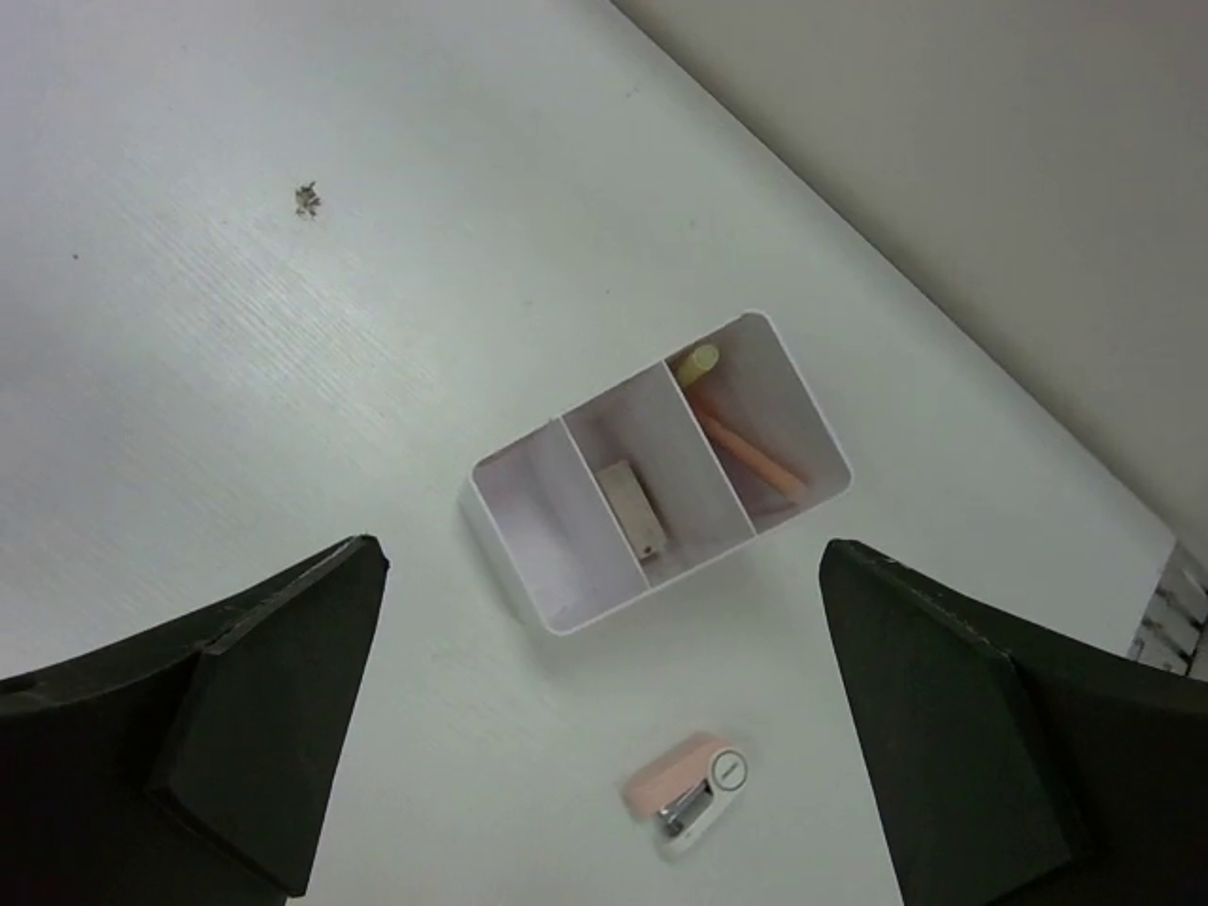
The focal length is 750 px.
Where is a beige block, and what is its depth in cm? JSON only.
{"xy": [635, 510], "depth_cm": 42.4}
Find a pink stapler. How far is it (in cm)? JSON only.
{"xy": [687, 789], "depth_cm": 39.9}
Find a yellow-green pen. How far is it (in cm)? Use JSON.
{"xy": [695, 361], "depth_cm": 34.9}
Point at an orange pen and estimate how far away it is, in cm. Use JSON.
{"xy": [746, 450], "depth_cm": 38.4}
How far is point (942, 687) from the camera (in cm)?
9.5
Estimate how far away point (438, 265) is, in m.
0.444
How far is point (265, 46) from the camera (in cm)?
44.2
